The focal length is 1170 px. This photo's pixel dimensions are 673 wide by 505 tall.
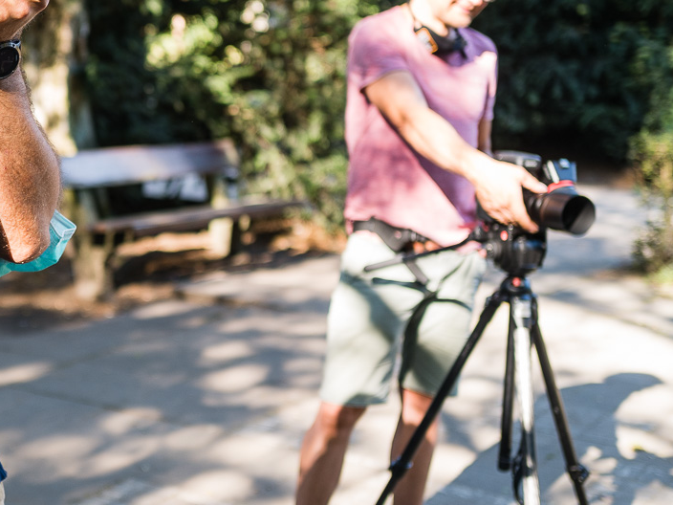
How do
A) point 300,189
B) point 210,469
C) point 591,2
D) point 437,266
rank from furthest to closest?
1. point 591,2
2. point 300,189
3. point 210,469
4. point 437,266

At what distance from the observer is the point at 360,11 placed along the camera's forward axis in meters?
9.57

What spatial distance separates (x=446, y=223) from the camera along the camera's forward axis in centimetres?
350

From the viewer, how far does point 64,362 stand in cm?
626

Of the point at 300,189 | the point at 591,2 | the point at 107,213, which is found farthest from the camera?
the point at 591,2

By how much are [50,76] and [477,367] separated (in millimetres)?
3504

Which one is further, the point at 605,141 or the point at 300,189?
the point at 605,141

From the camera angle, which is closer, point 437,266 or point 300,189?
point 437,266

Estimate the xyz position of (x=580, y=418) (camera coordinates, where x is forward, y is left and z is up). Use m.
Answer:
(5.48, -1.08, -0.75)

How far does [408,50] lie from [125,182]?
203 inches

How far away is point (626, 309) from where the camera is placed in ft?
25.1

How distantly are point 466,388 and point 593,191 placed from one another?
7822 millimetres

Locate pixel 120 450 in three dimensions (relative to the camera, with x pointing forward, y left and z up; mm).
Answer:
(4943, 922, -845)

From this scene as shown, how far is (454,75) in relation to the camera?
352 cm

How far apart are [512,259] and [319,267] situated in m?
5.85

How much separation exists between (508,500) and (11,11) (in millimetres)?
3420

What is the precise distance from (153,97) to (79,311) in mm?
2623

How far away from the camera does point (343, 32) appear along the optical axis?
952 centimetres

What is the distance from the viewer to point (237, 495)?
4.49 m

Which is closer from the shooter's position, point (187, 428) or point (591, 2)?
point (187, 428)

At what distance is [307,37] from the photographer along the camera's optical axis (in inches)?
378

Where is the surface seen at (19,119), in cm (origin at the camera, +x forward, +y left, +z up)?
(171, 47, 20)

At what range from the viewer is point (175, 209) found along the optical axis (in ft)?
34.4
